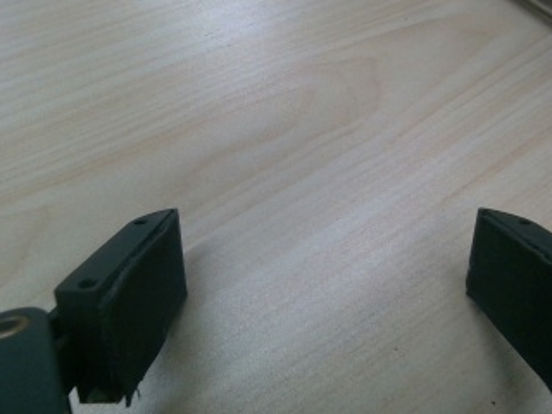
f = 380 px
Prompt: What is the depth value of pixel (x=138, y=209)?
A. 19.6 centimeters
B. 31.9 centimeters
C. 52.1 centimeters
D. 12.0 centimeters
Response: D.

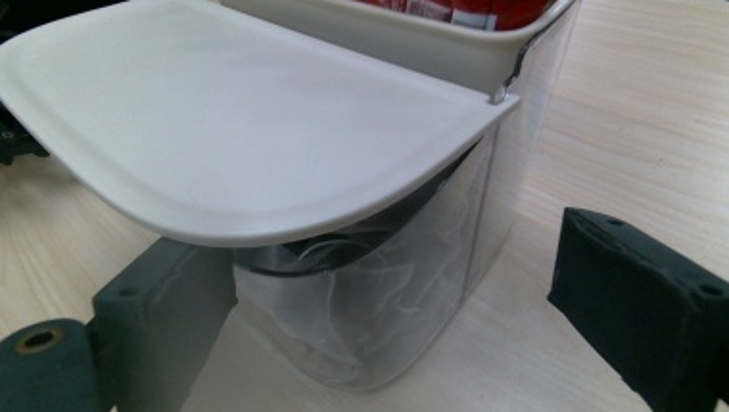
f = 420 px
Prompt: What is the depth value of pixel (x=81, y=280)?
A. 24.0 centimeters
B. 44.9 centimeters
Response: A.

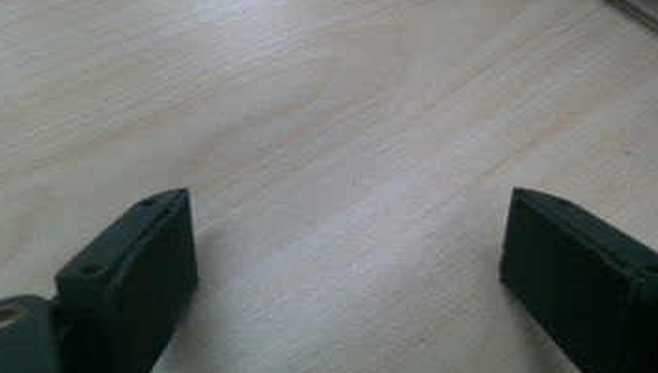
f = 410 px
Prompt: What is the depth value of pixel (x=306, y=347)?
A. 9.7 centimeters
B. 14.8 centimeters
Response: A.

